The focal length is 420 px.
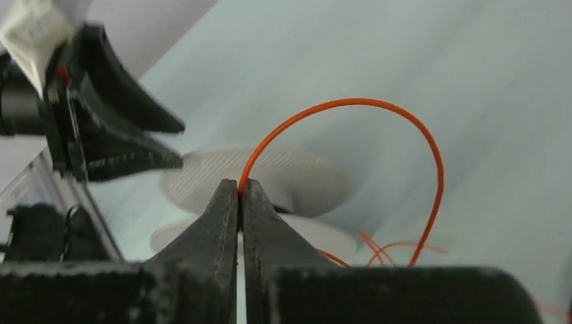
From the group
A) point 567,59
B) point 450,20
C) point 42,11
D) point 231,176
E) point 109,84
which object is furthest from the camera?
point 450,20

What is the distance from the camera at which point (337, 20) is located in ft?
2.131

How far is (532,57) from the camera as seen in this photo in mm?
507

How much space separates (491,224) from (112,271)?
1.545 ft

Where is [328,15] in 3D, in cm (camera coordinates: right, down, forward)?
(6.6, -23.1, 66.1)

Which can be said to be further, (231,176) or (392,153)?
(392,153)

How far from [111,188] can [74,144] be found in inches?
16.31

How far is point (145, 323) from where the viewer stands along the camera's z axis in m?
0.031

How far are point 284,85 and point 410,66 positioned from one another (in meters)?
0.178

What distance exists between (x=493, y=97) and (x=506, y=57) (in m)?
0.058

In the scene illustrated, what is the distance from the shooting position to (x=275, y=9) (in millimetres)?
716

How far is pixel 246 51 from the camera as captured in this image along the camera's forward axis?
699 mm

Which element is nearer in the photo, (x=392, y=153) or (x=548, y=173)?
(x=548, y=173)

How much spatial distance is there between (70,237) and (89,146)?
0.345 m

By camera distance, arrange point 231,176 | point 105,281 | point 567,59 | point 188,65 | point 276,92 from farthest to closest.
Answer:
point 188,65
point 276,92
point 567,59
point 231,176
point 105,281

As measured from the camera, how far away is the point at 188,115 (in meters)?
0.684

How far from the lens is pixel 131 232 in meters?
0.624

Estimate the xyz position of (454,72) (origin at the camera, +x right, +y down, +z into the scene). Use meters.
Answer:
(0.206, -0.112, 0.536)

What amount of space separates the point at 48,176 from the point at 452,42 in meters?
0.713

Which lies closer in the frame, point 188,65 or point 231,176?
point 231,176

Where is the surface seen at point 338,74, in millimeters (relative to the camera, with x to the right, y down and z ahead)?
(73, -125, 604)

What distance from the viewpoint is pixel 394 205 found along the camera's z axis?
492 mm

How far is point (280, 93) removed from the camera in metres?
0.629
